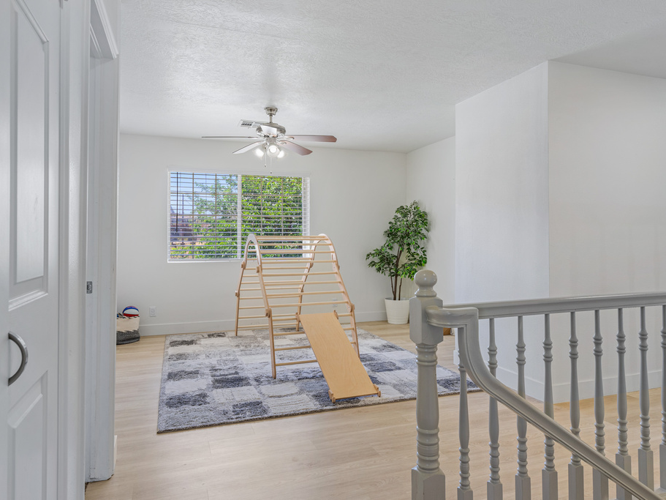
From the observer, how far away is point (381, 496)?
6.83 ft

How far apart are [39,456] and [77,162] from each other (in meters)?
0.80

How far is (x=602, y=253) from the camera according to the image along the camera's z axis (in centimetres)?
356

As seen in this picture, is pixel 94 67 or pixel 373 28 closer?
pixel 94 67

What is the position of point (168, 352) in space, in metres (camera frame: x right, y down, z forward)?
(-1.74, 1.08, 4.90)

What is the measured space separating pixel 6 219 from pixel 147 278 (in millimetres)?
5336

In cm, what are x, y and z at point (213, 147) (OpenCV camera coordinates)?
(-157, -135, 607)

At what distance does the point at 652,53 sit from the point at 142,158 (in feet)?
17.4

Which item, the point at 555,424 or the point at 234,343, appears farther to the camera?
the point at 234,343

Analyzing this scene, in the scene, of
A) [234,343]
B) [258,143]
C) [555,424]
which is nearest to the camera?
[555,424]

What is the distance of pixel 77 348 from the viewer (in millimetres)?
1433

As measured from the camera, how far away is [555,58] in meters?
3.36

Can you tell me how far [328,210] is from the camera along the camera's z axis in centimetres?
659

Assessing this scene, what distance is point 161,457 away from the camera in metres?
2.50

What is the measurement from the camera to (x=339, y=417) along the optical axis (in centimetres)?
309

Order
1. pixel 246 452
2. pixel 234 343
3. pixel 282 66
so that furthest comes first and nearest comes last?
pixel 234 343 > pixel 282 66 > pixel 246 452

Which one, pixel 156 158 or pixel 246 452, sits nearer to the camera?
pixel 246 452

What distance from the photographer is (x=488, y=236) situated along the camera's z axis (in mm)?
4015

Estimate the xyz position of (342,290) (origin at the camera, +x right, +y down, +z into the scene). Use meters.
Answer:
(0.09, 0.39, 4.37)

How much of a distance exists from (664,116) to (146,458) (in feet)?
14.9

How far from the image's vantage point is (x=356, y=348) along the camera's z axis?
4256 mm

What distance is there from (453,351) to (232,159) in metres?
3.68

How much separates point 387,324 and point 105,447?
471 cm
